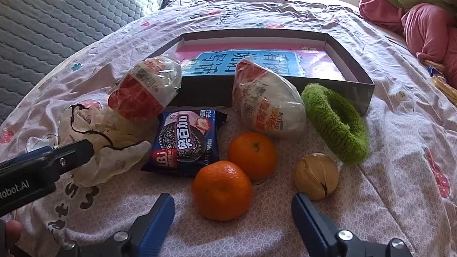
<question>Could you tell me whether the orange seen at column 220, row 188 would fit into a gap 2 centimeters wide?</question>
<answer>No</answer>
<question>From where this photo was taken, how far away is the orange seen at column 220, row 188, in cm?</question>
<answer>Its depth is about 11.6 centimeters.</answer>
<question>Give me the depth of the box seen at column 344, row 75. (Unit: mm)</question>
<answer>It's about 235 millimeters away.</answer>
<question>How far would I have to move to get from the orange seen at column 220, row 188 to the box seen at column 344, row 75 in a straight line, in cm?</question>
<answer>Estimated: 23.6 centimeters.</answer>
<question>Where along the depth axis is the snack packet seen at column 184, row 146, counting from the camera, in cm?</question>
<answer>It's about 15.0 centimeters away.</answer>
